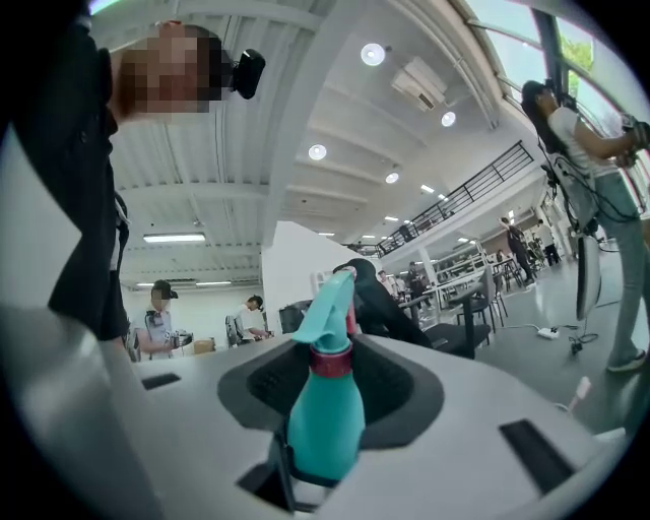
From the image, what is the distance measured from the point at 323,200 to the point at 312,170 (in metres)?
1.54

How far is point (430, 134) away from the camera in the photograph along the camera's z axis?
13.512 feet

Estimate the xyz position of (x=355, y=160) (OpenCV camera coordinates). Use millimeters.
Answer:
(933, -3667, 5153)

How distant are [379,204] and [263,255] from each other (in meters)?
6.14

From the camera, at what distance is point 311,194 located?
19.528 ft

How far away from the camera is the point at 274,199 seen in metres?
1.96

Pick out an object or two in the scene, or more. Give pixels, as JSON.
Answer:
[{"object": "red collar", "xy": [331, 359]}]

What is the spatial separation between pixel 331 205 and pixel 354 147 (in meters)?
2.79

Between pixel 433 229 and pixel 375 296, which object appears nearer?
pixel 375 296

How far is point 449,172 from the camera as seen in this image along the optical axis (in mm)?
4428

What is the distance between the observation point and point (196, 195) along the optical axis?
61.01 inches

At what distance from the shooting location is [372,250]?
7.85 metres

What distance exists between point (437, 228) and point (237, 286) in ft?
25.82

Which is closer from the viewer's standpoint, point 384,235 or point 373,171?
point 373,171

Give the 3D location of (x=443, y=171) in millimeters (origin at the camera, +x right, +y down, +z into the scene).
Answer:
(4287, -3348, 4618)

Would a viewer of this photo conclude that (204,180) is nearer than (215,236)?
Yes

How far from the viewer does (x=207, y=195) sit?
1622 mm

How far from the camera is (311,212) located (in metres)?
6.99
